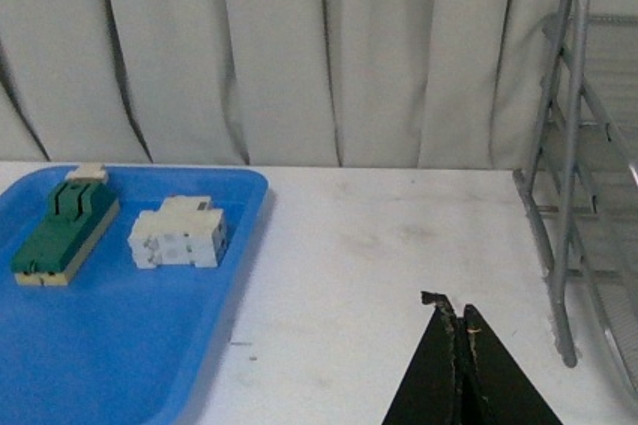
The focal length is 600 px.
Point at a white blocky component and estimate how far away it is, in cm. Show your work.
Location: (180, 235)
Opposite edges: (131, 233), (225, 231)
Span in pixels = √((225 − 131)² + (233 − 231)²) = 94 px
Actual span ≈ 8.3 cm
Depth = focal length × actual span ÷ span in pixels = 600 × 8.3 ÷ 94 = 53.0 cm
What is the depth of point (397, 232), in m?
0.614
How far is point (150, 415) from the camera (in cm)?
41.7
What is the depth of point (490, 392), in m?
0.076
